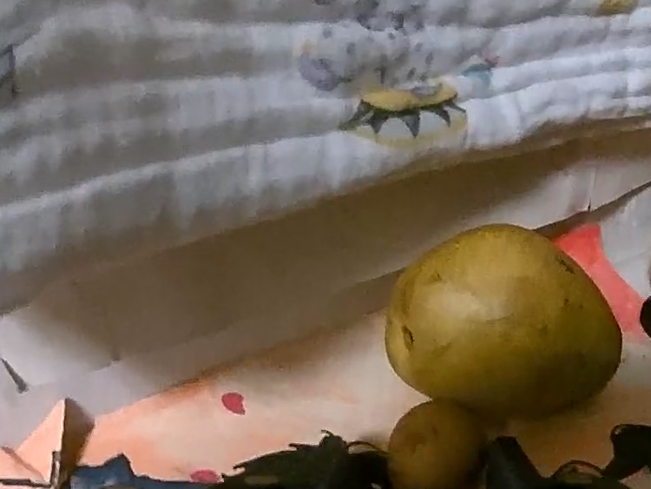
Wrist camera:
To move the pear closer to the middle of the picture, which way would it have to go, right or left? Left
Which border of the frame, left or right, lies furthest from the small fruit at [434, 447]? Left
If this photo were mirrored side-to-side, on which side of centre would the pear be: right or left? Left
